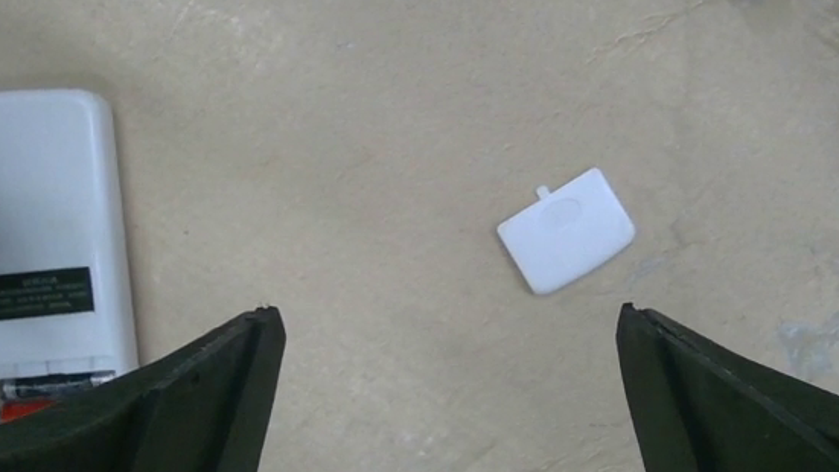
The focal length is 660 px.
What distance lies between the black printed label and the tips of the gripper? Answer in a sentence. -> Distance is 174 mm.
